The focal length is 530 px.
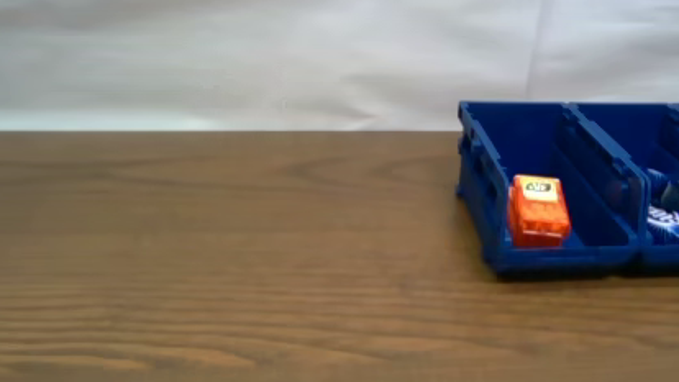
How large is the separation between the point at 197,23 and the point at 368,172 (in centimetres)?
22.8

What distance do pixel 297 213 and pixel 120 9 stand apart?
0.925 ft

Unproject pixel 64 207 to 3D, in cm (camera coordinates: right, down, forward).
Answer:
(-23.5, 1.5, 47.5)

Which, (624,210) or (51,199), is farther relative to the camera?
(51,199)

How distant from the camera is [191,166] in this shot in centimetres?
53.9

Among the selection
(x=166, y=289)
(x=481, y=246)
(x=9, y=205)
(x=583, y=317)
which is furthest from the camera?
(x=9, y=205)

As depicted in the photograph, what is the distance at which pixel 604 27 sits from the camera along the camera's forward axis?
1.798ft

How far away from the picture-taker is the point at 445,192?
1.616 feet

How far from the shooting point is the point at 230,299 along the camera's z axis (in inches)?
14.40

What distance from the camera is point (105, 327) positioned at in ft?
1.134

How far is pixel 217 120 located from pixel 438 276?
33.5 cm

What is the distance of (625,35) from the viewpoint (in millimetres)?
552

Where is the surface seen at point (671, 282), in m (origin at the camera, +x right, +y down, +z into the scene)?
(0.246, 0.068, 0.370)

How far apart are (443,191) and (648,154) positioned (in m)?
0.196

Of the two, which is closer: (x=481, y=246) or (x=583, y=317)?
(x=583, y=317)

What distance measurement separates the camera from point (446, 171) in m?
0.530

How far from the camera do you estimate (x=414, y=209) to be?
466 millimetres

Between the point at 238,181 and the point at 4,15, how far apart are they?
288 mm

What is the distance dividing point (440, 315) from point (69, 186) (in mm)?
363

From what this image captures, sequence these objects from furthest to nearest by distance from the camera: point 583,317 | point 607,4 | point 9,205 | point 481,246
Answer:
point 607,4 > point 9,205 > point 481,246 > point 583,317

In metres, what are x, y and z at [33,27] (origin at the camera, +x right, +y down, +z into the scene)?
(-0.303, -0.162, 0.563)

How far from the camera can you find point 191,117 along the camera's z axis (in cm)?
60.6
